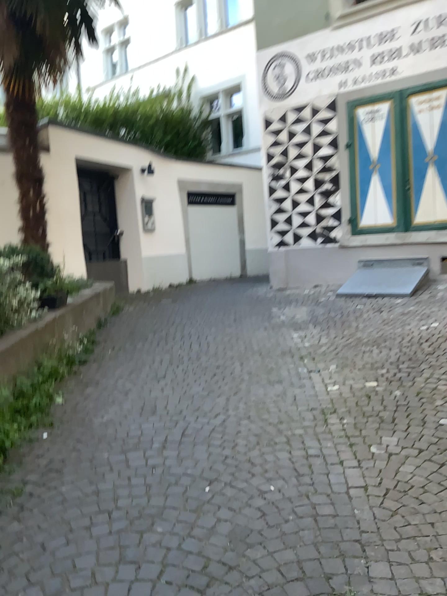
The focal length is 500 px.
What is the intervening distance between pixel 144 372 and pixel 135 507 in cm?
179

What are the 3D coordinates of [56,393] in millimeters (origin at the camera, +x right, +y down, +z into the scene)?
(-1122, 687, 3350)

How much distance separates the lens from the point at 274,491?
2.23m

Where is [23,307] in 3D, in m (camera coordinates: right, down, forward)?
(-1.54, 0.12, 3.84)

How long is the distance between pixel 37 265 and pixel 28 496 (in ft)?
8.15

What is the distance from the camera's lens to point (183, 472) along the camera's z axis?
2.39 meters

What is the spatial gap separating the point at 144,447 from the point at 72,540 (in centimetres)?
75

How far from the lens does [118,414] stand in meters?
3.07

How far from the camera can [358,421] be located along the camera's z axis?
2.91m

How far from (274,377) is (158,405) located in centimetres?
99

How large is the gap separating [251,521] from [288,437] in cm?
78

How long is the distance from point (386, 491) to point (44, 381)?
2.21m

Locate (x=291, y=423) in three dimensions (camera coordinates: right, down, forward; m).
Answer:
(0.40, 0.78, 2.93)

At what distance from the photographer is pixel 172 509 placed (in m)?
2.10

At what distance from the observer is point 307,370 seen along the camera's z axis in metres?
3.91

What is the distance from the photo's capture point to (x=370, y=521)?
78.5 inches

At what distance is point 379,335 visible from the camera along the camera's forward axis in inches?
182

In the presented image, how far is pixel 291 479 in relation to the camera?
91.6 inches
